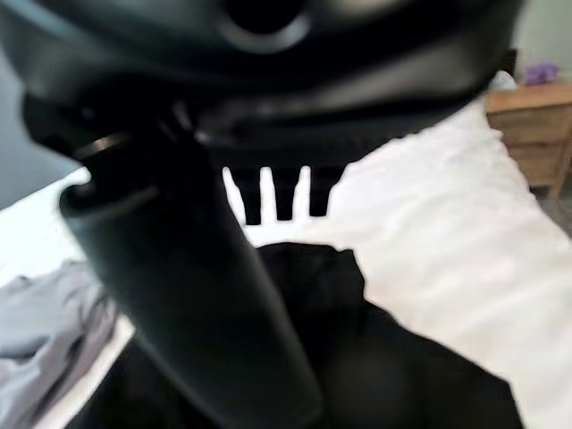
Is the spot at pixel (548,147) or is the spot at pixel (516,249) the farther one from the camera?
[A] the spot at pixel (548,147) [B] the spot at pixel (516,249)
[A] the spot at pixel (548,147)
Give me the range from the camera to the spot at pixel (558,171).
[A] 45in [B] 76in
[A] 45in
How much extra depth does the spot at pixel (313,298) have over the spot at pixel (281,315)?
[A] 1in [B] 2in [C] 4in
[C] 4in
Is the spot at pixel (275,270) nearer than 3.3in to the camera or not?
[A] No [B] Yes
[A] No
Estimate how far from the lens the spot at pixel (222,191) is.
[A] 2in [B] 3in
[B] 3in
